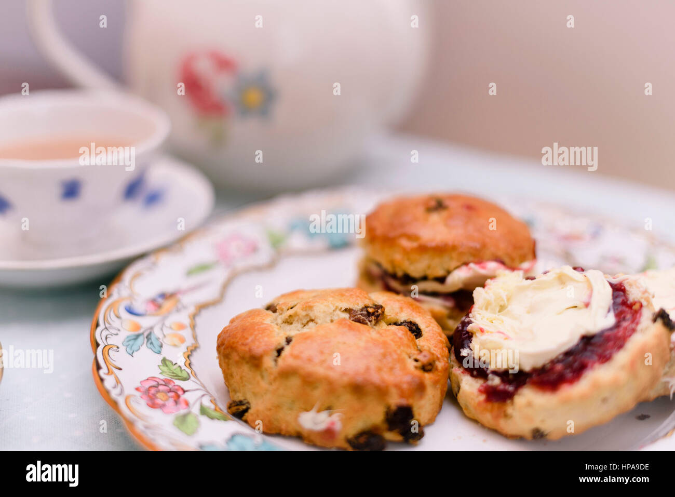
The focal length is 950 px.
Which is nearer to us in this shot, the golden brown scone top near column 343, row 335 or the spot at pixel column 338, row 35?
the golden brown scone top near column 343, row 335
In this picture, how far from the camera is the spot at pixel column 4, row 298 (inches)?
12.8 inches
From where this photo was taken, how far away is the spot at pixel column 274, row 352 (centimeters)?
25.9 centimeters
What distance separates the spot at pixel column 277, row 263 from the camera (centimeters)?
35.2 centimeters
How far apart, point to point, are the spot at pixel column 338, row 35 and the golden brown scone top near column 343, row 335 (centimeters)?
15.4 centimeters
